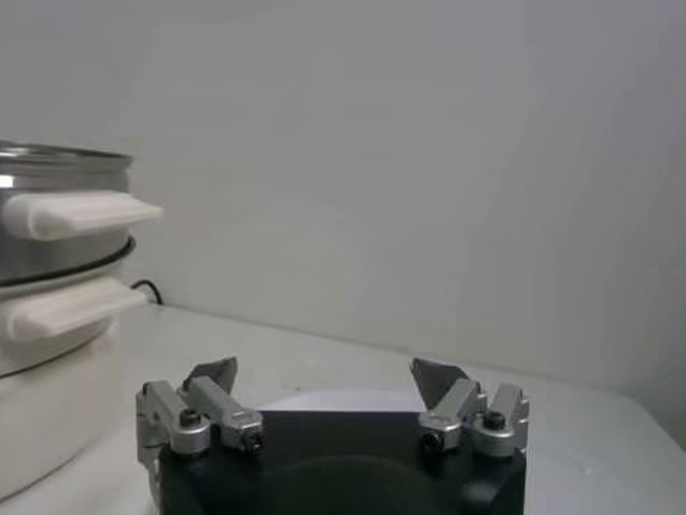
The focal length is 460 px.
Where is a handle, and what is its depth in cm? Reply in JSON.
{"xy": [45, 217], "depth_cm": 23.9}
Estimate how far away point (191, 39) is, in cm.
59.8
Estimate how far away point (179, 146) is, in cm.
63.0
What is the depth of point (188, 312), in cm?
65.9
